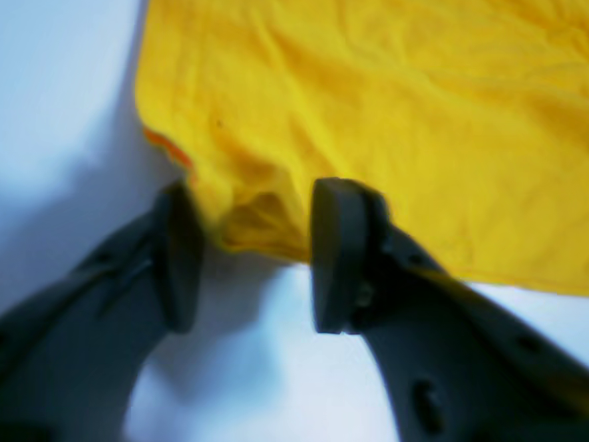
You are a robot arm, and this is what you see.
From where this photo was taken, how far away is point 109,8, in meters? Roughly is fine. 0.12
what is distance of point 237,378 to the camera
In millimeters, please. 119
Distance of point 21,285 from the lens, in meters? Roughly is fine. 0.10
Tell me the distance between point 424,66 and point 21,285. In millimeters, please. 166
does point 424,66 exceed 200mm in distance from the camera no
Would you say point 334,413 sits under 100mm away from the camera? no
